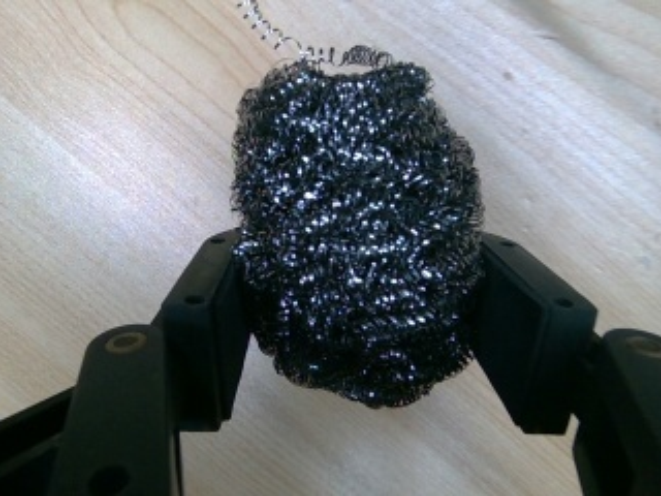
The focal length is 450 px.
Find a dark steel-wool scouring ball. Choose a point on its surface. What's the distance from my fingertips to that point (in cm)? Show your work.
Where the fingertips would meet: pixel (354, 273), depth ~ 11.2 cm
Dark steel-wool scouring ball: pixel (358, 199), depth ~ 6.8 cm
Ahead = object depth - fingertip depth = 6.8 - 11.2 = -4.4 cm
Right of the fingertips ~ -0.3 cm
Down from the fingertips ~ -1.4 cm
Distance = sqrt(ahead**2 + right**2 + down**2) = sqrt((-4.4)**2 + (-0.3)**2 + (-1.4)**2) = 4.6 cm
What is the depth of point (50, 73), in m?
0.142
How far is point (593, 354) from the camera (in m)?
0.069
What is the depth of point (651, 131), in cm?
13.3
